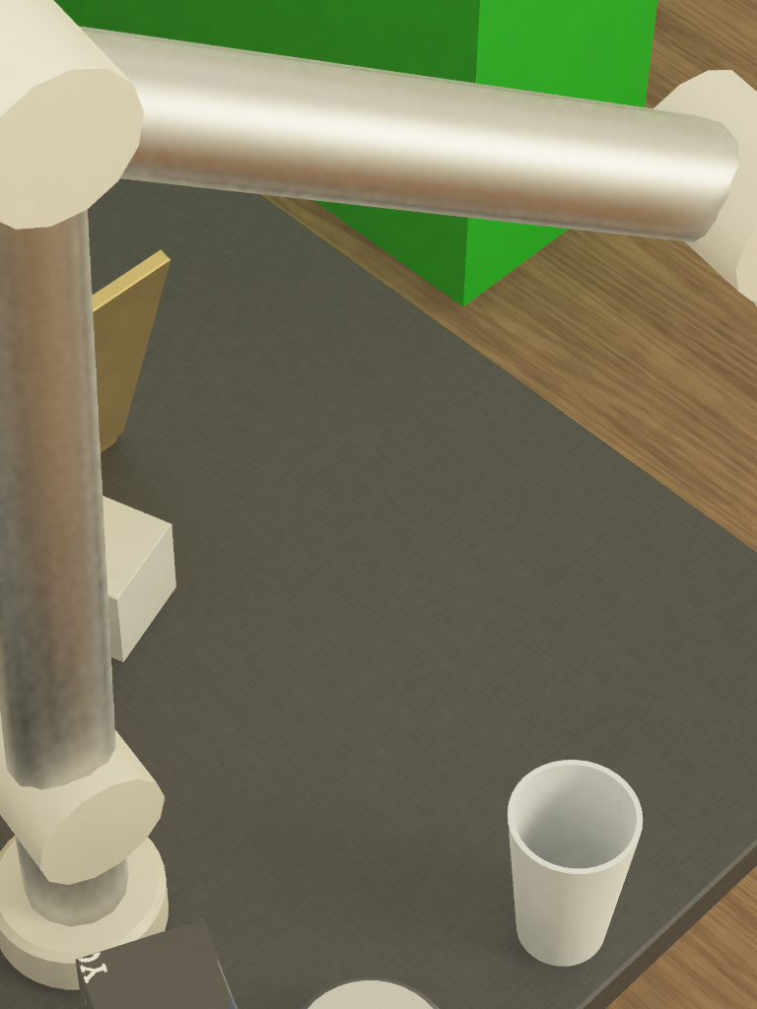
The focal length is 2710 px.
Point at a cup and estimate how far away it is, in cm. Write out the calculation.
Pixel: (570, 835)
Edge pixels: (511, 867), (632, 858)
Size in the image = √((632 − 511)² + (867 − 858)²) = 121 px
Actual size ≈ 6.2 cm
Distance = focal length × actual size / size in the image = 2710 × 6.2 / 121 = 138.9 cm
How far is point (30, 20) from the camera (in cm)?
95.9
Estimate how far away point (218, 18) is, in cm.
258.5
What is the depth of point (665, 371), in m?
2.513
